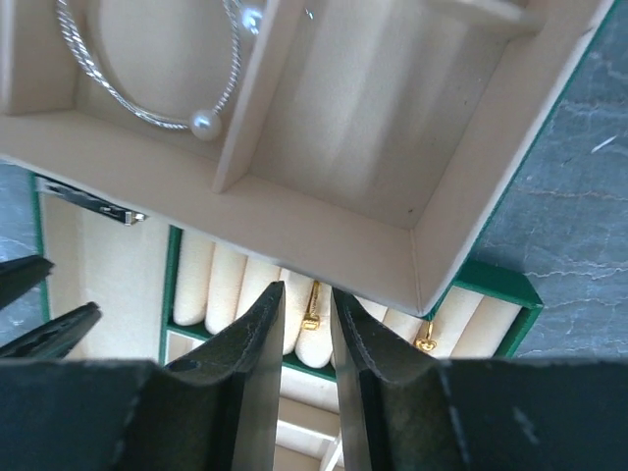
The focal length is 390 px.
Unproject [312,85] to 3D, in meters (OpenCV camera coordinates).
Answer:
(0.000, -0.056, 0.143)

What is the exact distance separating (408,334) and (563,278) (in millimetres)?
70

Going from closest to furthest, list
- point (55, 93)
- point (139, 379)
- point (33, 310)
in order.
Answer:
point (139, 379)
point (55, 93)
point (33, 310)

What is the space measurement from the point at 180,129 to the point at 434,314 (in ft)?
0.42

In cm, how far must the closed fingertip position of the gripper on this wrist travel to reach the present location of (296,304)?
2.1

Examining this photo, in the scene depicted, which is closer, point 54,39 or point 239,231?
point 239,231

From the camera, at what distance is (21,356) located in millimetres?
116

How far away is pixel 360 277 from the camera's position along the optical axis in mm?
113

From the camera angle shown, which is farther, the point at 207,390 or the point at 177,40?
the point at 177,40

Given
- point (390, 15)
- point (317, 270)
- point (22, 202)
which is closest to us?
point (317, 270)

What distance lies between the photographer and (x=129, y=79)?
0.15 metres

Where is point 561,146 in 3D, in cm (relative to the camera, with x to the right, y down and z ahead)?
(9.2, -3.3, 14.1)

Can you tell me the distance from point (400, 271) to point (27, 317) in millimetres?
232

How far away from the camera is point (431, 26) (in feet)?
0.42

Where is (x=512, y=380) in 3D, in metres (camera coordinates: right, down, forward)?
(0.017, 0.013, 0.033)

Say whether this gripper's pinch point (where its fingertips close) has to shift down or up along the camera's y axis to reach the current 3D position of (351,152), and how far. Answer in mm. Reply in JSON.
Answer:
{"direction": "up", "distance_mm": 54}

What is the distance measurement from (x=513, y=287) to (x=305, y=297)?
3.29 inches

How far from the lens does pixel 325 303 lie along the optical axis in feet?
0.54

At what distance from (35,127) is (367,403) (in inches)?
5.72

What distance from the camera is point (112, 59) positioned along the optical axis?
6.00 inches

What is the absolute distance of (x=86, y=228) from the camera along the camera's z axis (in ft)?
0.62

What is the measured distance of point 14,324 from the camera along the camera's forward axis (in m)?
0.24

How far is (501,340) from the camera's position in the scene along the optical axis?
0.511 feet

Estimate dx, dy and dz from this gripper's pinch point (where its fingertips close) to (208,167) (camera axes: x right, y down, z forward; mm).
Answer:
(-39, -48, 4)

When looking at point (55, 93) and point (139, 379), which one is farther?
point (55, 93)

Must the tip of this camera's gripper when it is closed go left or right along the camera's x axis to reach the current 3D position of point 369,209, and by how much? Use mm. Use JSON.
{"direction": "right", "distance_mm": 25}
